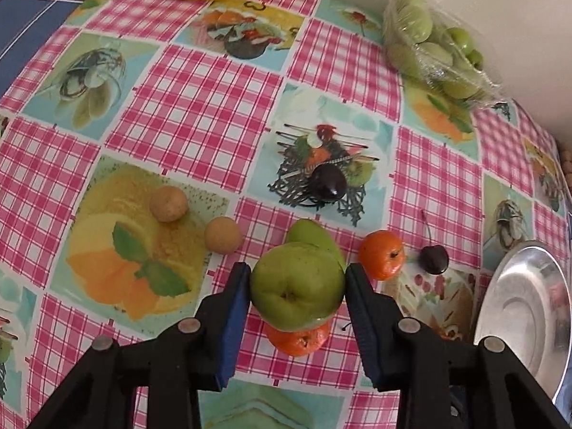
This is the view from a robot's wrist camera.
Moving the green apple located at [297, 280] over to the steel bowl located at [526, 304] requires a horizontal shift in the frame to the right.
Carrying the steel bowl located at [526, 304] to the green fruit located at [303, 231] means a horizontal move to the left in the frame.
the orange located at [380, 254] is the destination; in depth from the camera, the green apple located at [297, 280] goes farther
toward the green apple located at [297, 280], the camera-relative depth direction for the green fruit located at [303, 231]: closer
